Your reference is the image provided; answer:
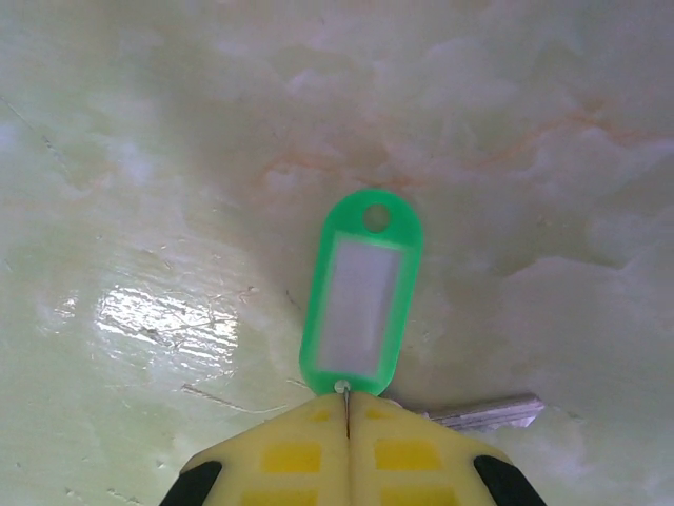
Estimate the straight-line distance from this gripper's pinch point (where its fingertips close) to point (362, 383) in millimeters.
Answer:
8

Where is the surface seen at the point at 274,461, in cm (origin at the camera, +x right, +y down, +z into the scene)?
(-1.1, 3.5, 7.0)

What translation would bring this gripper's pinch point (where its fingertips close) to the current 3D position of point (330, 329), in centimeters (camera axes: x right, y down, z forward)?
(-0.4, -1.9, 0.2)

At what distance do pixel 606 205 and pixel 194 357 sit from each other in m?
0.100

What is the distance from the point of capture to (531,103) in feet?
0.278

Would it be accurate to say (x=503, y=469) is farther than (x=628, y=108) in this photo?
No

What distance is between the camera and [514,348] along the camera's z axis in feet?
0.319

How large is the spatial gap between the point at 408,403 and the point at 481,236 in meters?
0.044

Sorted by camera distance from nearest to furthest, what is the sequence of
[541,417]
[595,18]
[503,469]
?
[503,469] → [595,18] → [541,417]

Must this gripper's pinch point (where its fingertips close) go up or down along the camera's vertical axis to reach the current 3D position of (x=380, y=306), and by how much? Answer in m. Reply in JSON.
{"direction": "up", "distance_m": 0.024}

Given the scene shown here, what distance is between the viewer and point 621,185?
88mm

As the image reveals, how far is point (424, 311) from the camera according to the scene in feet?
0.312

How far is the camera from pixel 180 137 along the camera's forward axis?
0.086 m

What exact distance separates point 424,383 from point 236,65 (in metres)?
0.083

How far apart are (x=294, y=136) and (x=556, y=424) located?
3.71 inches

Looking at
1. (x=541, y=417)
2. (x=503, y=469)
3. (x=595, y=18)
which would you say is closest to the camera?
(x=503, y=469)

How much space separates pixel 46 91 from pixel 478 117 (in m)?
0.090

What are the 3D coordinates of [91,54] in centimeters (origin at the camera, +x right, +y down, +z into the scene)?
(-5.1, -4.1, 8.3)

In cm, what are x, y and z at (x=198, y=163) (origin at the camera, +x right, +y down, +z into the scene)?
(-3.0, -1.9, 8.8)

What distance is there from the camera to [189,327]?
9.6 centimetres

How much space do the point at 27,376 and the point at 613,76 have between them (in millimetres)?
149

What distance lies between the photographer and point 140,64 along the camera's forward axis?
0.083 meters

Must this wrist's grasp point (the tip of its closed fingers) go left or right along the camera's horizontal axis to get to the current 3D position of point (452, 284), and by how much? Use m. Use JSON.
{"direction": "right", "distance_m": 0.024}

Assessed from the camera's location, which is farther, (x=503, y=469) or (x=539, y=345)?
(x=539, y=345)

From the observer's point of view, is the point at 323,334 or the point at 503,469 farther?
the point at 323,334

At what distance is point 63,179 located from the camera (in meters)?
0.088

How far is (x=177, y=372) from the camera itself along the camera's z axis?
0.324ft
